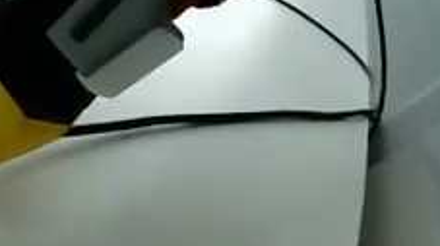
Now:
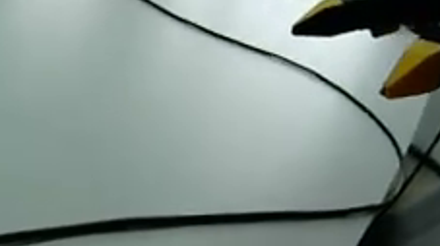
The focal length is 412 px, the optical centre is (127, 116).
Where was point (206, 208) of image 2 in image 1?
[218, 111]
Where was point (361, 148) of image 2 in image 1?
[327, 61]
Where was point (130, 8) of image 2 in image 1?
out of view
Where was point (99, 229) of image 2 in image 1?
[118, 138]
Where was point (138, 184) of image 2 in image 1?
[141, 88]
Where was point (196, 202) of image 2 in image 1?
[206, 105]
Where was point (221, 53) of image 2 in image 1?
out of view
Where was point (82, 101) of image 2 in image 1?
hidden
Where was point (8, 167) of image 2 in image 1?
out of view
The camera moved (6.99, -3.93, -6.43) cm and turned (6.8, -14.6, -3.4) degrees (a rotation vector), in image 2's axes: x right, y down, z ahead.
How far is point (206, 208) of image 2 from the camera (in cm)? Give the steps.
In image 1: (218, 111)
Lens distortion: small
Corrected for the turn = (218, 111) rotated by (-6.8, 14.6, 3.4) degrees = (337, 172)
Shift in x = 337 - 206 = 131 px
Pixels from centre = 337 - 127 = 210 px
Depth = (focal length · move right - pixels from centre · move ahead) / shift = (412 · 6.99 - 210 · (-6.43)) / 131 = (2879.88 - (-1350.3)) / 131 = 4230.18 / 131 = 32.3 cm
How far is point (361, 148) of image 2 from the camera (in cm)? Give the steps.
In image 1: (327, 61)
Lens distortion: too large to triangulate
Estimated depth ≈ 46.6 cm
